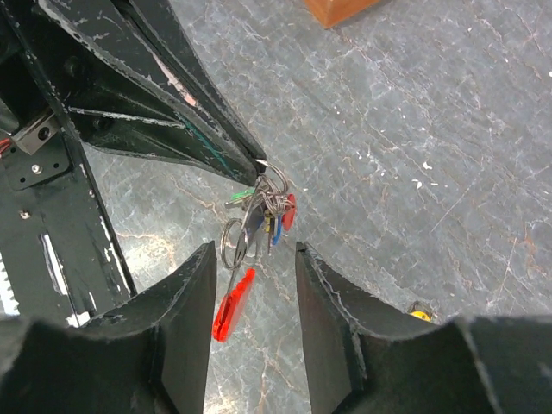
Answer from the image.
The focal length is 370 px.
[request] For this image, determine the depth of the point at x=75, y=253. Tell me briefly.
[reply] It's about 39.3 cm away.
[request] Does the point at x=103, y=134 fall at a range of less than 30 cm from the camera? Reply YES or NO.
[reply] YES
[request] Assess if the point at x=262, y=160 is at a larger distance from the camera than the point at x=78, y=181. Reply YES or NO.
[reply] NO
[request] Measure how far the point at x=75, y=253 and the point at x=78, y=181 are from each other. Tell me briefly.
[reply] Around 8.2 cm.
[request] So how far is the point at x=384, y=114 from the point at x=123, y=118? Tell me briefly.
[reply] Best guess: 36.0 cm.
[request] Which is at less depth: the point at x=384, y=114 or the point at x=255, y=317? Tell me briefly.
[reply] The point at x=255, y=317 is closest.
